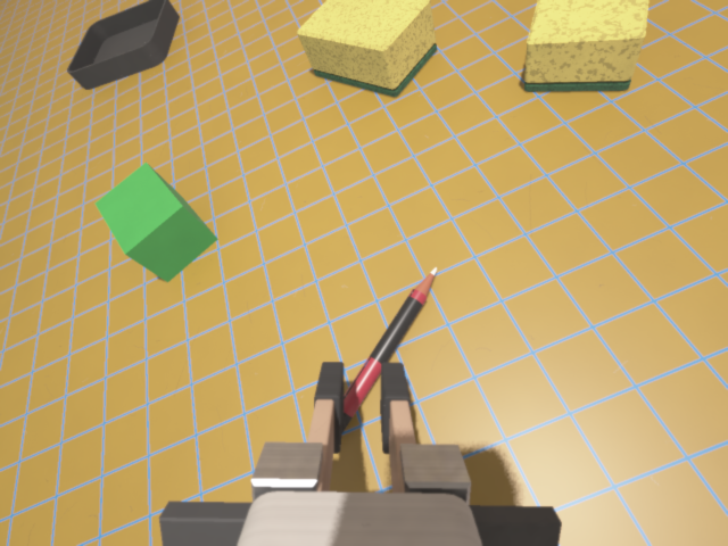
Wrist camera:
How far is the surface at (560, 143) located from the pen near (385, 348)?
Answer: 16.0 cm
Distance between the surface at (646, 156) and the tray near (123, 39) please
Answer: 56.0 cm
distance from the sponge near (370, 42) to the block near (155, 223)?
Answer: 18.4 cm
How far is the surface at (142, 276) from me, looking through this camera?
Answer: 28.8 cm
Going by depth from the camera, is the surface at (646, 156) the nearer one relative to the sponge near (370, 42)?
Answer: yes
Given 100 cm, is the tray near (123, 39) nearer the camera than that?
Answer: yes
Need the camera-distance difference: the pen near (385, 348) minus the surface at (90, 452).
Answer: -3.1 cm
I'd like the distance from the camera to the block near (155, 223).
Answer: 25.1 cm
